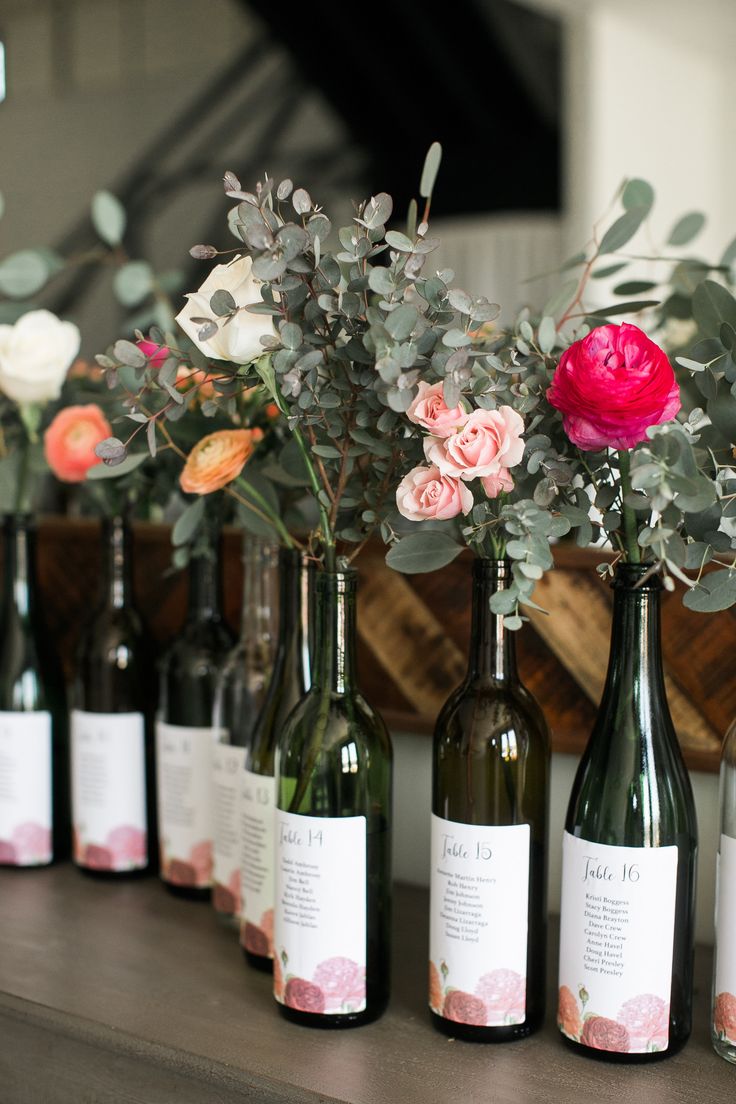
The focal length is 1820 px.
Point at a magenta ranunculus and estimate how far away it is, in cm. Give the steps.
Location: (614, 388)
Opposite edges: (565, 430), (661, 349)
Apparent span = √((661 - 565)² + (430 - 349)²) = 126 px
True span ≈ 7.2 cm
Depth = focal length × true span / apparent span = 1820 × 7.2 / 126 = 104.0 cm
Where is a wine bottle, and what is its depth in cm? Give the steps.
Location: (628, 855)
Opposite edges: (624, 1058), (637, 568)
Apparent span = √((637 - 624)² + (1058 - 568)²) = 490 px
True span ≈ 30.5 cm
Depth = focal length × true span / apparent span = 1820 × 30.5 / 490 = 113.3 cm
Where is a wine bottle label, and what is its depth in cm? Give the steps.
Location: (617, 945)
Opposite edges: (617, 848), (617, 1051)
Apparent span = 1051 - 848 = 203 px
True span ≈ 12.5 cm
Depth = focal length × true span / apparent span = 1820 × 12.5 / 203 = 112.1 cm
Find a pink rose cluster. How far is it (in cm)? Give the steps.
Location: (458, 456)
Opposite edges: (409, 520), (500, 406)
Apparent span = √((500 - 409)² + (520 - 406)²) = 146 px
True span ≈ 8.6 cm
Depth = focal length × true span / apparent span = 1820 × 8.6 / 146 = 107.2 cm
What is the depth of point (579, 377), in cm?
104.1
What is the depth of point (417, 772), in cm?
149.9
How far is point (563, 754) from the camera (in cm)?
139.7
